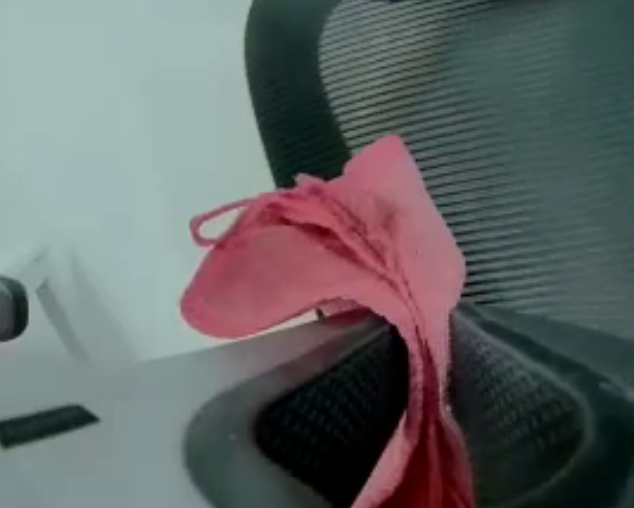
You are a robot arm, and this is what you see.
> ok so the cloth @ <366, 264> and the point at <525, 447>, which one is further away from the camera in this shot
cloth @ <366, 264>
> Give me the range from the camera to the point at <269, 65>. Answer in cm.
20.1
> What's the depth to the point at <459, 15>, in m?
0.135
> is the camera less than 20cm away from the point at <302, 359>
Yes.
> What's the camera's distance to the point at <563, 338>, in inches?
3.0
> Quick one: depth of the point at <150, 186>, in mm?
456
